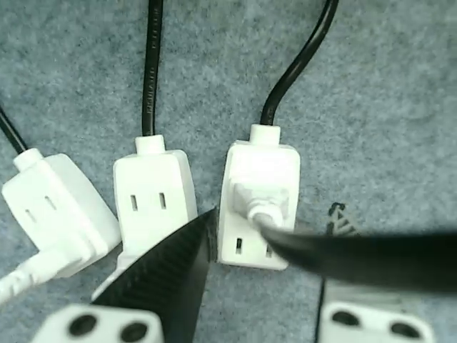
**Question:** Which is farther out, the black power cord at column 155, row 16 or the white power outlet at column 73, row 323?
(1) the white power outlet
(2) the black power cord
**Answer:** (2) the black power cord

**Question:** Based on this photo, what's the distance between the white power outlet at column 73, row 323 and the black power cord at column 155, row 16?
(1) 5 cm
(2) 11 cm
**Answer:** (2) 11 cm

